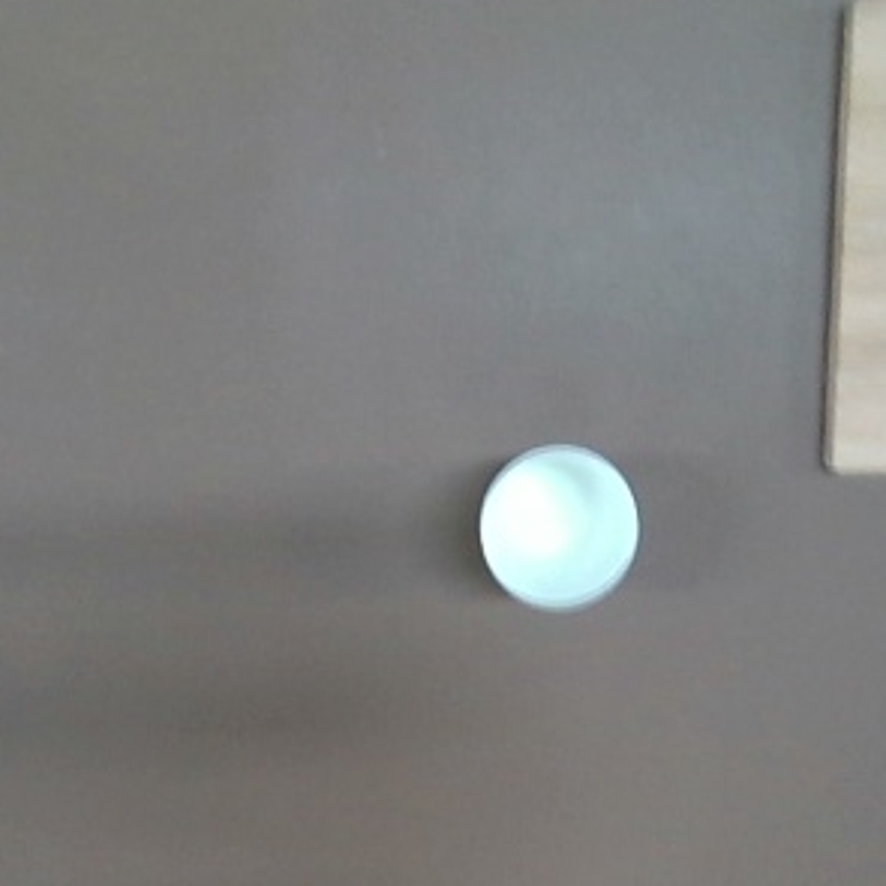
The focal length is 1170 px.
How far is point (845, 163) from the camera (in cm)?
58.8
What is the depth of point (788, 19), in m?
0.59
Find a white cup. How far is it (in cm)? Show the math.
Position in the image: (563, 512)
Opposite edges: (560, 446), (560, 611)
Span in the image = 611 - 446 = 165 px
Actual span: about 8.7 cm
Depth = focal length * actual span / span in the image = 1170 * 8.7 / 165 = 61.7 cm
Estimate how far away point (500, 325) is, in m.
0.63
